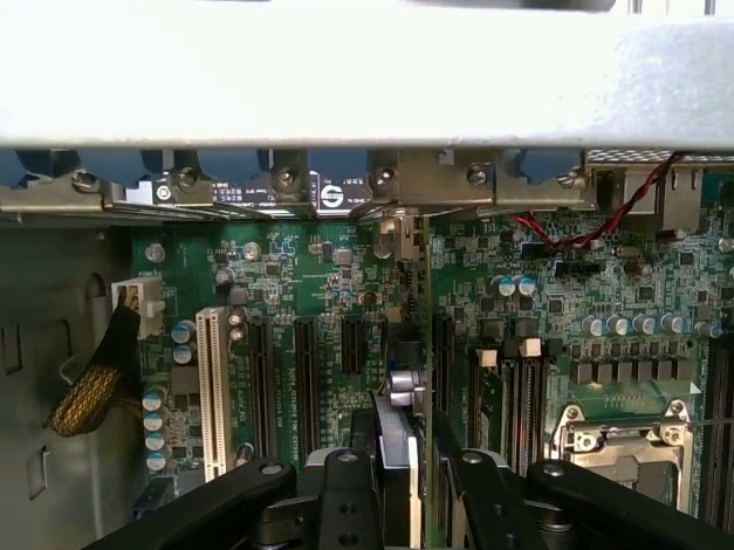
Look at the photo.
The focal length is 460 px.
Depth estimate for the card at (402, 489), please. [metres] 0.134
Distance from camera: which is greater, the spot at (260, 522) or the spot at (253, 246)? spot at (253, 246)
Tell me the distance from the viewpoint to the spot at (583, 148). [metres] 0.060
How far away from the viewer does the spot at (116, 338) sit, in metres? 0.148
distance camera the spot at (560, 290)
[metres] 0.218
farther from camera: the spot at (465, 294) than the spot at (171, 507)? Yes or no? yes
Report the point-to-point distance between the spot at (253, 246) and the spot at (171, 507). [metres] 0.127
